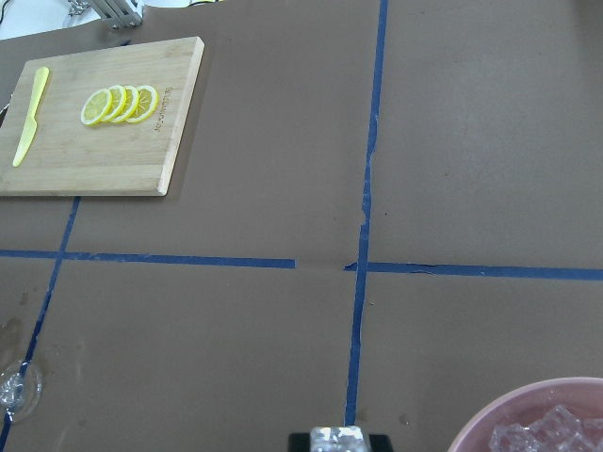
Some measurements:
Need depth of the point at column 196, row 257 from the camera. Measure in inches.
19.9 inches

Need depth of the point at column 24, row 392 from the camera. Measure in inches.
20.0 inches

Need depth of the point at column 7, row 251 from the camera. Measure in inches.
23.5 inches

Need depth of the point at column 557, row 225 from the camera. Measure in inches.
15.9 inches

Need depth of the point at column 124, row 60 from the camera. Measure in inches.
25.3 inches

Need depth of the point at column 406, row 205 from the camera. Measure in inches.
17.9 inches

